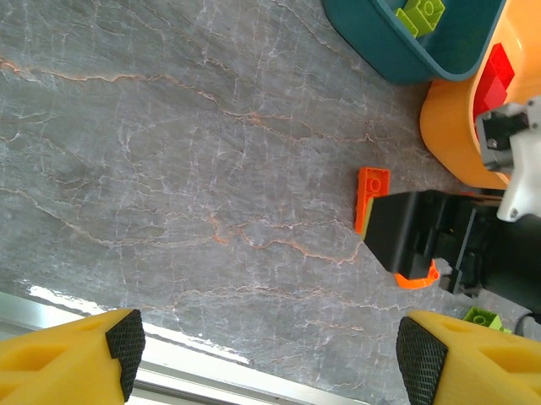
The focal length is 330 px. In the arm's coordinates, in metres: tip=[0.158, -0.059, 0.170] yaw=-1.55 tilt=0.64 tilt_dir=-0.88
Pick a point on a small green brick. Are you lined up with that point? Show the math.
Small green brick: pixel (482, 318)
Going straight down, the gripper lands at: (157, 239)
Error right in the picture ≈ 0.382 m
Error up in the picture ≈ -0.139 m
Picture right, in the arm's axes = (cos(yaw), sin(yaw)) = (cos(-1.55), sin(-1.55)) = (0.021, -1.000)
Picture up, in the arm's axes = (-sin(yaw), cos(yaw)) = (1.000, 0.021)
Move = error right · picture right + error up · picture up = 0.382 · (0.021, -1.000) + (-0.139) · (1.000, 0.021) = (-0.131, -0.385) m
New position = tip + move = (0.158, -0.059) + (-0.131, -0.385) = (0.027, -0.444) m
Length of the move = √((-0.131)² + (-0.385)²) = 0.407 m
Lined up (within 0.02 m)? 0.407 ≥ 0.02, so no
